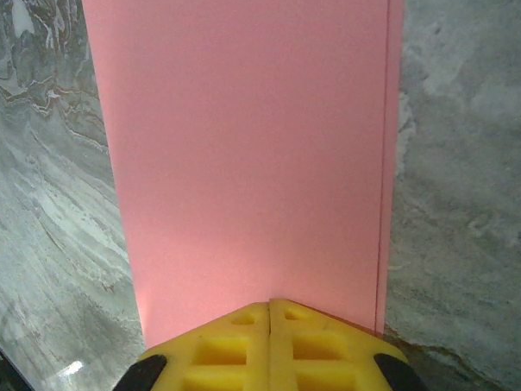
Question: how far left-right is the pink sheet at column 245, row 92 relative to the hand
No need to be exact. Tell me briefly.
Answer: Probably 6mm to the left.

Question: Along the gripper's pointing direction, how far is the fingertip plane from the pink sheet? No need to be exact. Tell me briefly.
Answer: 16mm forward.

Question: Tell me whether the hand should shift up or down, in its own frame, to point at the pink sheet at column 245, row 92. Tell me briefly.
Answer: Move up.

